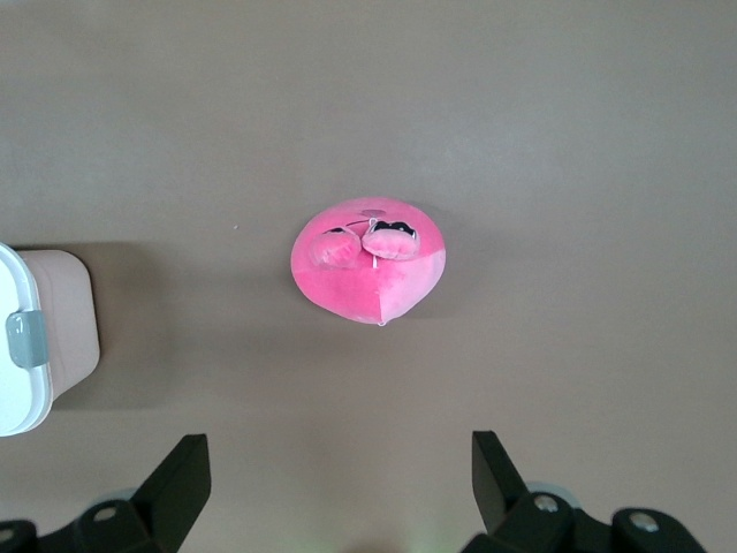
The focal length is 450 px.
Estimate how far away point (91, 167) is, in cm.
63.2
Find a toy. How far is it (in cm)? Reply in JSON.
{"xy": [369, 259], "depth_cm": 46.5}
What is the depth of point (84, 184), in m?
0.637
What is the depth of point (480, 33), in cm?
57.0
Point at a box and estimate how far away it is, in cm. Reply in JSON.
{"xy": [29, 341], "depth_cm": 51.0}
